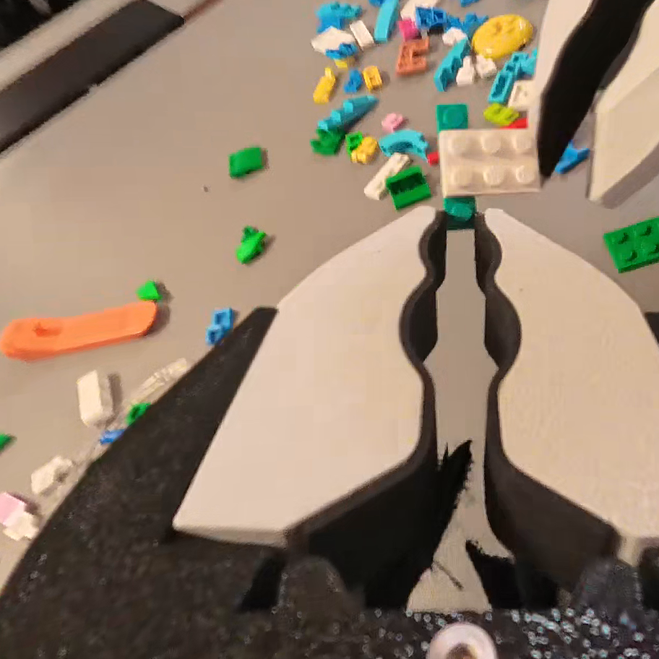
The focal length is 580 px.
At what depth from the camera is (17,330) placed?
11.49 inches

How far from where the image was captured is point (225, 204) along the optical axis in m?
0.296

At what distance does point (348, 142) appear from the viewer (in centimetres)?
27.4

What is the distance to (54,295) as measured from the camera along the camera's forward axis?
31.6 centimetres

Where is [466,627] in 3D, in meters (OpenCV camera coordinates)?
(0.013, 0.026, 0.054)

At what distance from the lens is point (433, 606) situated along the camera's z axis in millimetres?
162

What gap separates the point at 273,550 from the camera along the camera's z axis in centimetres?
6.8

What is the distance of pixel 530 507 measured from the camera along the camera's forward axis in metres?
0.069

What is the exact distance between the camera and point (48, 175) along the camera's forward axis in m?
0.390

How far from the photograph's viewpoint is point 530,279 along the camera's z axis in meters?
0.097
